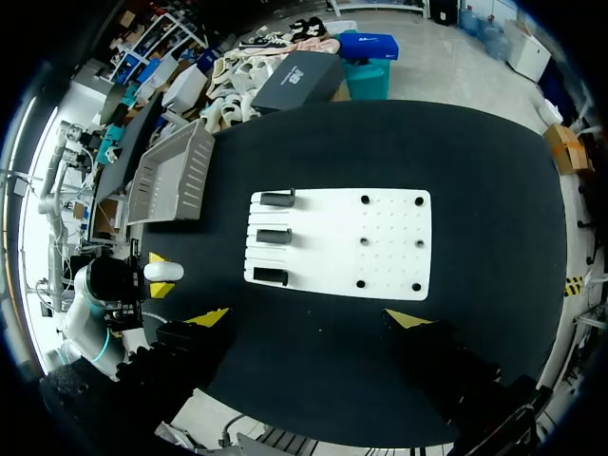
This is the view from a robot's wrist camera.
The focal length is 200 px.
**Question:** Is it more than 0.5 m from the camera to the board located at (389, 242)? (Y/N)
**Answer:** N

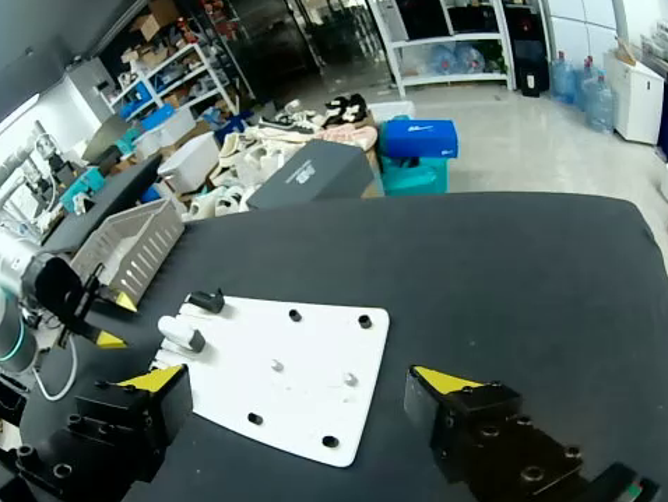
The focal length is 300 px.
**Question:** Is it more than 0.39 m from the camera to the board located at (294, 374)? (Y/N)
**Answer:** N

